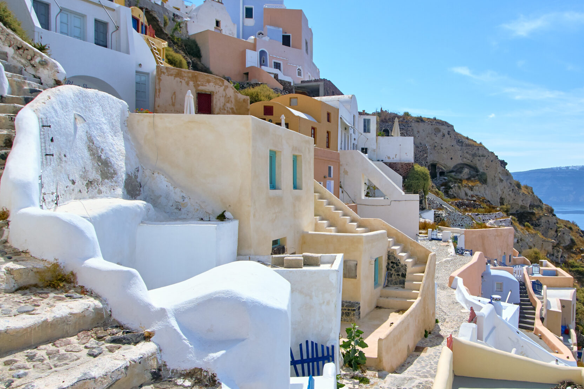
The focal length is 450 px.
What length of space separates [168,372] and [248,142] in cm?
659

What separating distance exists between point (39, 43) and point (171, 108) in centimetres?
442

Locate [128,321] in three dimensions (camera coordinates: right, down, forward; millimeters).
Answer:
(-1213, 947, 3539)

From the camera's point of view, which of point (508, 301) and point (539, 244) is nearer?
point (508, 301)

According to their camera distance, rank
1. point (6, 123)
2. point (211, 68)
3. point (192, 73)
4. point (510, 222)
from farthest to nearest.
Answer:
point (510, 222), point (211, 68), point (192, 73), point (6, 123)

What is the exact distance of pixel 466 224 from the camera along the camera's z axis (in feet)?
106

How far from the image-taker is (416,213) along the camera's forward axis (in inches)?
924

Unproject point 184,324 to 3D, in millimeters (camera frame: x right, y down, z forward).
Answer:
(-786, 964, 3483)

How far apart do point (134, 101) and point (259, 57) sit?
2270 cm

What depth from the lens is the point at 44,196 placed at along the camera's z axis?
5986 mm

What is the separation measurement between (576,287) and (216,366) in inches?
1347

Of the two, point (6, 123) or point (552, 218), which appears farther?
point (552, 218)

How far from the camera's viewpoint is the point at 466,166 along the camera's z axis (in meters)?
49.8

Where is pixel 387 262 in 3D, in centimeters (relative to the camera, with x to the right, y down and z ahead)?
(324, 226, 1491)

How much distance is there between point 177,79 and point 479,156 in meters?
42.4

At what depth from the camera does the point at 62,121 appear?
6884 mm

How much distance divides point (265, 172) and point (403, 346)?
564cm

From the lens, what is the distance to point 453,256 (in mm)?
22107

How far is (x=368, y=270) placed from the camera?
42.6ft

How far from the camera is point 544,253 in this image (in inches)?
1608

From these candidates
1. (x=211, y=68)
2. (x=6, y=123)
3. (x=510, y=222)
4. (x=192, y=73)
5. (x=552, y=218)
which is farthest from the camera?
(x=552, y=218)

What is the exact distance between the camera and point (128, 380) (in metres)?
2.98

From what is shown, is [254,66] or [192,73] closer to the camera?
[192,73]
